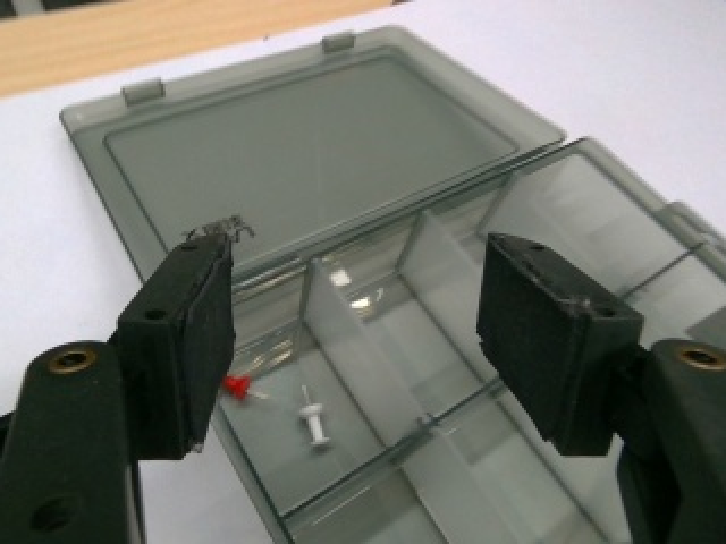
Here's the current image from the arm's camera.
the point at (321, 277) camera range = 16.2 cm.
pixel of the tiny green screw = Tiny green screw not found.
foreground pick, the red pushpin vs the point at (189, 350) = The point at (189, 350).
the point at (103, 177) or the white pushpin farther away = The point at (103, 177).
